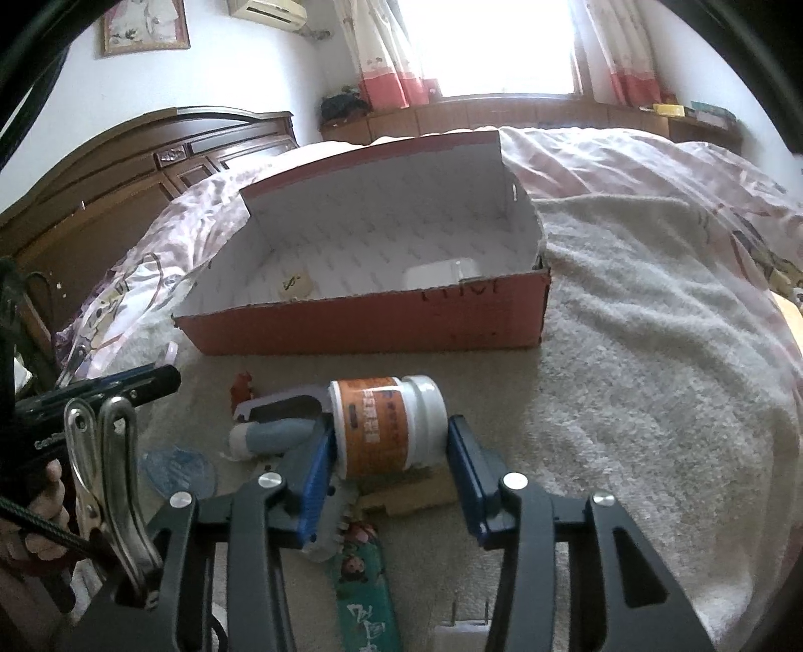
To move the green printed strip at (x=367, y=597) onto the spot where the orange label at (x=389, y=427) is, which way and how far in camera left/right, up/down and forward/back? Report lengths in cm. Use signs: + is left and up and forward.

[-0.9, 7.2, 1.4]

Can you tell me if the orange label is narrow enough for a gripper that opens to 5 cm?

Yes

